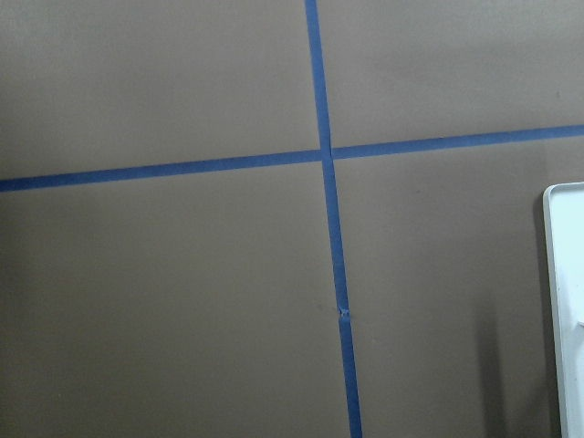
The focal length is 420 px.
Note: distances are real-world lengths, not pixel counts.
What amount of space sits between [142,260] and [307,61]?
0.707 feet

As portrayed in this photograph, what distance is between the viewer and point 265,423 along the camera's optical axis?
0.355 meters

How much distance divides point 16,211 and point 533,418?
469mm

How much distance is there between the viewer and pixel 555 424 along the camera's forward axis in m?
0.365

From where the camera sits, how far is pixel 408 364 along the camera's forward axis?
360mm

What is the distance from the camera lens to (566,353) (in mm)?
364

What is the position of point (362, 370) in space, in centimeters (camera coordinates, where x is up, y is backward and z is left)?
(-12.6, -35.9, -5.9)

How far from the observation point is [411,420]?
0.360 metres

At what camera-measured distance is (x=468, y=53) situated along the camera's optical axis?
1.195ft

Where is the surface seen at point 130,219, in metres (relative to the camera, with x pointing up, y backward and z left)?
(0.002, -0.351, 0.134)

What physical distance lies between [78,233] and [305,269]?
0.622 ft

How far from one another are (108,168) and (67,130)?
0.045 metres

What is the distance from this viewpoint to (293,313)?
0.356m

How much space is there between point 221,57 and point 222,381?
27.1cm

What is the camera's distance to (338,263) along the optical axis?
0.358m

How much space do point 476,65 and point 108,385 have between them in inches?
16.19

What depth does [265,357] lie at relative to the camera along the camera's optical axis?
355 millimetres

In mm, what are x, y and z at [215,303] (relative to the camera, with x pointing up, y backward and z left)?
(-68, -354, 64)
